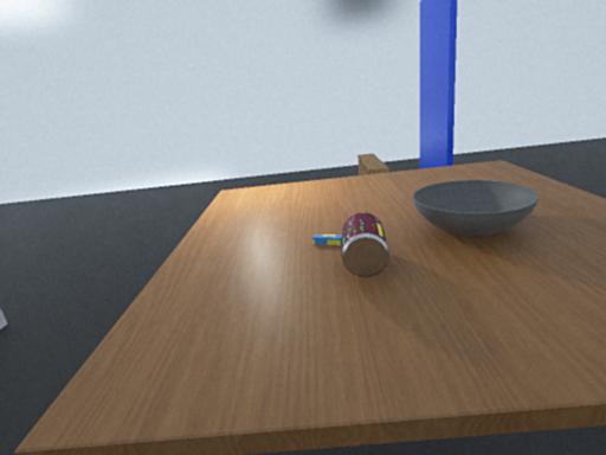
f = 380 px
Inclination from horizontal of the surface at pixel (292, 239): 0°
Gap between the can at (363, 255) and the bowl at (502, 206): 8.7 cm
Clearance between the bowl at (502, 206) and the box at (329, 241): 14.9 cm
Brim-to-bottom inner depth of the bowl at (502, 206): 6.1 cm
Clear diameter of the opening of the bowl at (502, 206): 21.3 cm
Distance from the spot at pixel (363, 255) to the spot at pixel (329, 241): 15.6 cm
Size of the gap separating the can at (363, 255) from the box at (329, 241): 2.9 cm
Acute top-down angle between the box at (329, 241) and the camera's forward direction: 69°
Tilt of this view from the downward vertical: 70°
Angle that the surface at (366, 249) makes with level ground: 90°
